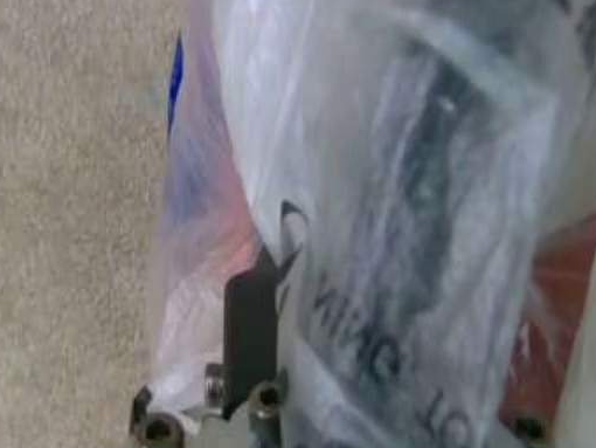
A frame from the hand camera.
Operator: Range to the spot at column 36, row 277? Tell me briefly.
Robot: In this image, the depth of the spot at column 36, row 277 is roughly 35.9 centimetres.
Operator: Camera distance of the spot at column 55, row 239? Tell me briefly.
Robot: The camera is separated from the spot at column 55, row 239 by 36.2 centimetres.
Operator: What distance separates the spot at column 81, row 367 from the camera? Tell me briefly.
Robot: Along the camera's viewing axis, the spot at column 81, row 367 is 36.8 centimetres out.
